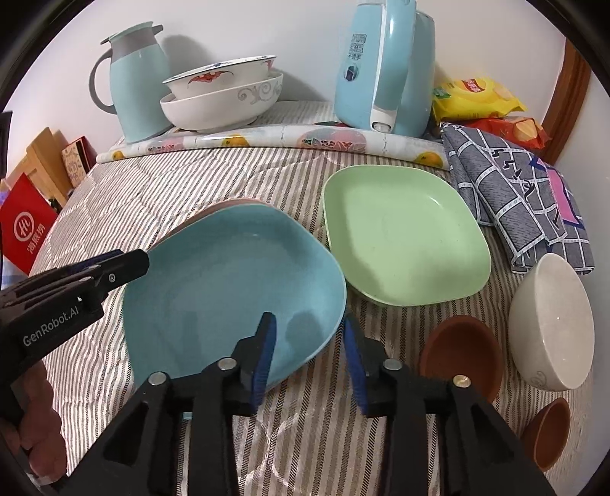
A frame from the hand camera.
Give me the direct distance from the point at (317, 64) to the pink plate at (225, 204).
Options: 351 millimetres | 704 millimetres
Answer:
351 millimetres
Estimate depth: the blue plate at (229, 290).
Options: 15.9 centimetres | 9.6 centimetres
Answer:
15.9 centimetres
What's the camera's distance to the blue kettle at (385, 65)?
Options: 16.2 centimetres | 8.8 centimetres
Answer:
16.2 centimetres
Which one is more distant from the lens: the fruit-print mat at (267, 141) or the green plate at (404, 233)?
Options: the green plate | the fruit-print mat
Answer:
the fruit-print mat
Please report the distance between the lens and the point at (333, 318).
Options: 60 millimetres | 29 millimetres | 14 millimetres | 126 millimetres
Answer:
126 millimetres
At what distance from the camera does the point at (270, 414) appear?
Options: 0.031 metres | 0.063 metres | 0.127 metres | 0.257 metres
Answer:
0.127 metres
